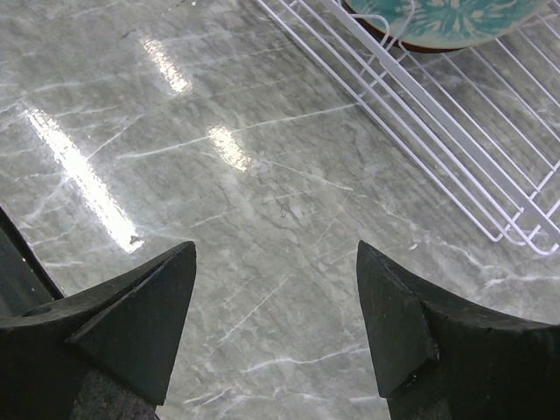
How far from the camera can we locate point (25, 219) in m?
0.301

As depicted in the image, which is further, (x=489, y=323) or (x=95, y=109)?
(x=95, y=109)

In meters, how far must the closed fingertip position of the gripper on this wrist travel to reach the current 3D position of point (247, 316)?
0.185

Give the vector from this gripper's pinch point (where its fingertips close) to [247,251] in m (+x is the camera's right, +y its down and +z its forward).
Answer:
(-0.031, 0.022, 0.171)

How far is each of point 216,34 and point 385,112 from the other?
0.619 ft

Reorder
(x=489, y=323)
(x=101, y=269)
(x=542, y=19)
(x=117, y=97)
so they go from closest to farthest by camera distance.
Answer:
(x=489, y=323), (x=101, y=269), (x=117, y=97), (x=542, y=19)

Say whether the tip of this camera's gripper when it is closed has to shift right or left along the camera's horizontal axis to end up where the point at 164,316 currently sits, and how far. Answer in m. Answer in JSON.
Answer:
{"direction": "left", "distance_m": 0.034}

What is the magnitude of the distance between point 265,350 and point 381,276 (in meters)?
0.238

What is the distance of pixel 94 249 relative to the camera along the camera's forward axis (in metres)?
0.305

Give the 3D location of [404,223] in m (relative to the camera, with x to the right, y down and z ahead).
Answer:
(0.117, 0.015, 0.342)

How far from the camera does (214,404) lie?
30.1 centimetres

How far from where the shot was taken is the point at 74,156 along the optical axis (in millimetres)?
313

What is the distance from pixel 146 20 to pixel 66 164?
16.1 centimetres

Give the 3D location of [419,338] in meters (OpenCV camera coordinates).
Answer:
(0.029, 0.029, 0.076)

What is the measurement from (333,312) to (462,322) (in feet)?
0.882

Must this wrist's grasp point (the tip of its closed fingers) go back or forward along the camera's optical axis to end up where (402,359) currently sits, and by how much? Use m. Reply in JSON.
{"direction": "back", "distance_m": 0.062}

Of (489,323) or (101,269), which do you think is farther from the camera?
(101,269)

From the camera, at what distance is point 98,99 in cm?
32.2

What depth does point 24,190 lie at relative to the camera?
0.998 ft

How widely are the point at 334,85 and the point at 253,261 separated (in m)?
0.195

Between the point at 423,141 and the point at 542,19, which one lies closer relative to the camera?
the point at 423,141

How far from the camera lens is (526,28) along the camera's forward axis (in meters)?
0.388

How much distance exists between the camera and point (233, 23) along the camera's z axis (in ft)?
1.139

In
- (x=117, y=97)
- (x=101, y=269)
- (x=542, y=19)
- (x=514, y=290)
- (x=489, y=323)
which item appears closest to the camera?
(x=489, y=323)

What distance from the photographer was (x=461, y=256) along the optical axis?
34.5 centimetres

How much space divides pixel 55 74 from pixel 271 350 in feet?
1.071

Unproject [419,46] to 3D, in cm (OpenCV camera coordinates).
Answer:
(11.5, -13.9, 29.4)
